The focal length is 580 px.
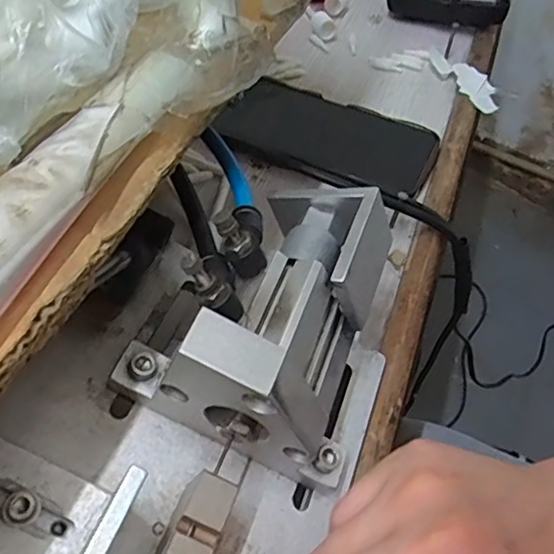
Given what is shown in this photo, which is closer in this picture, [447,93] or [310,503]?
[310,503]

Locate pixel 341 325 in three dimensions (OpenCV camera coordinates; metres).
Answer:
(0.029, 0.022, 0.263)

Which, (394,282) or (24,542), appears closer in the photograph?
(24,542)

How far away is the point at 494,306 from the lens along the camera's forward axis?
1.28 meters

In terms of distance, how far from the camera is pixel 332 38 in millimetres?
537

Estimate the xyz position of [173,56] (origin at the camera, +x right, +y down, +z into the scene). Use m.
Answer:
(-0.043, -0.092, 0.244)

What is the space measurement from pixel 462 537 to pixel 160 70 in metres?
0.20

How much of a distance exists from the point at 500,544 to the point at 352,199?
0.17 meters

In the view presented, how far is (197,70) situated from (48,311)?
0.12m

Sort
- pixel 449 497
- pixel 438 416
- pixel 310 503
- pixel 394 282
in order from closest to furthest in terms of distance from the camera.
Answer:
1. pixel 449 497
2. pixel 310 503
3. pixel 394 282
4. pixel 438 416

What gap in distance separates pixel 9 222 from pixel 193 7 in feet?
0.45

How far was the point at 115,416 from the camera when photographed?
0.25m

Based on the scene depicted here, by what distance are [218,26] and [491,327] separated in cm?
115.1

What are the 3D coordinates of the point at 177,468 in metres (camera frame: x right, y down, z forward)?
(-0.042, 0.082, 0.251)

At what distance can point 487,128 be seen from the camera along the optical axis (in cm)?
148.2

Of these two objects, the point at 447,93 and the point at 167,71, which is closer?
the point at 167,71

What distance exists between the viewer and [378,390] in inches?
12.06

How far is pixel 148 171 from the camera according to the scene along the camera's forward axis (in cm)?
22.3

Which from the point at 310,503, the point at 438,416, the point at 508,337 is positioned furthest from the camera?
the point at 508,337

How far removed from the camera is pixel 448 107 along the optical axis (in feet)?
1.56

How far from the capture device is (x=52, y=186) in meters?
0.19

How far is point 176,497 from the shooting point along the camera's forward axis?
24.5 cm

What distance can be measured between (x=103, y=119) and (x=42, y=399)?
118mm
